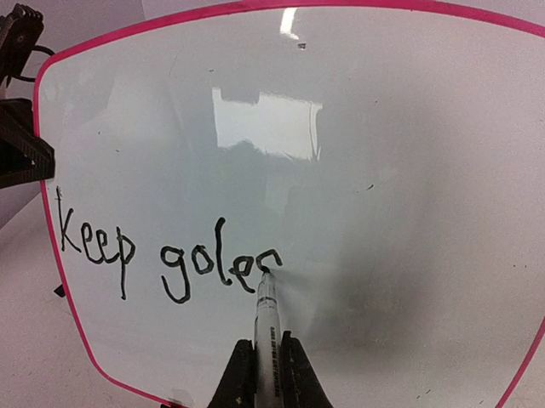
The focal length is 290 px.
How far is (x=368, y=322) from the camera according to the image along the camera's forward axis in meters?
0.138

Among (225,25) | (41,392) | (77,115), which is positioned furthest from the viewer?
(41,392)

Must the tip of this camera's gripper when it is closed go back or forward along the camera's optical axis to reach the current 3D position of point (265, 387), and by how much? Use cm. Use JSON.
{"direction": "back", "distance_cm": 2.2}

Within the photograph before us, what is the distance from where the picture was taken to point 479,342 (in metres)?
0.125

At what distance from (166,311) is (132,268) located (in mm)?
34

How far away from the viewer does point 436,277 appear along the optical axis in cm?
12.4

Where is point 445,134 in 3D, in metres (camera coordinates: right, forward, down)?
(0.077, 0.108, -0.030)

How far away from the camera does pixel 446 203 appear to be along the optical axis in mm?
115

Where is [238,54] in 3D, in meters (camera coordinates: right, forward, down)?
(-0.012, 0.120, -0.068)

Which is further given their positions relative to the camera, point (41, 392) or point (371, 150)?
point (41, 392)

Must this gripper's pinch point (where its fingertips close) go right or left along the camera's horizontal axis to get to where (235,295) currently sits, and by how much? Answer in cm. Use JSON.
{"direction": "left", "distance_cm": 1.9}

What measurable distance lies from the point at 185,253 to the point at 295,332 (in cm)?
7.4

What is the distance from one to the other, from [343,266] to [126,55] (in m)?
0.156

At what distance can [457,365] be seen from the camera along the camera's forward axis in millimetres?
132

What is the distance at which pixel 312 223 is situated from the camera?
132 millimetres

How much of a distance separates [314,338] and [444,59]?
153 mm

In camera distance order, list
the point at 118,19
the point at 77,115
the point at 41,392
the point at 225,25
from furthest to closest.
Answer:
the point at 118,19, the point at 41,392, the point at 77,115, the point at 225,25

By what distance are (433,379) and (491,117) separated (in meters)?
0.150

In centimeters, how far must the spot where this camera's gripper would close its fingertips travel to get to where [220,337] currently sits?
8.1

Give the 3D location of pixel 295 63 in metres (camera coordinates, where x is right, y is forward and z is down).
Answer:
(0.013, 0.115, -0.061)

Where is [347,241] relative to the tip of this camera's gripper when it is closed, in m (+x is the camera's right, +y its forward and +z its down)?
(0.035, 0.036, -0.035)

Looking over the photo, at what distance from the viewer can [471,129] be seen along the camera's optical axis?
0.104 metres

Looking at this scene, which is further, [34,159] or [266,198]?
[34,159]

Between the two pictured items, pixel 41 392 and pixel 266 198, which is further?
pixel 41 392

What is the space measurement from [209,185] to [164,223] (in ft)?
0.117

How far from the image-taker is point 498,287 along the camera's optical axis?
0.116 meters

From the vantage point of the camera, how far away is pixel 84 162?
156 mm
